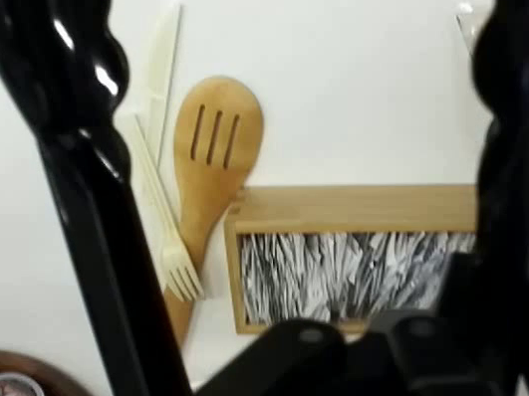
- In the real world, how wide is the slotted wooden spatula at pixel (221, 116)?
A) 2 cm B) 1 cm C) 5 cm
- C
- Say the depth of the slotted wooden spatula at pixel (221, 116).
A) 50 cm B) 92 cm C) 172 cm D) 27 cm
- A
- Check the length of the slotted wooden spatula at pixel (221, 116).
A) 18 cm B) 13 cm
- B
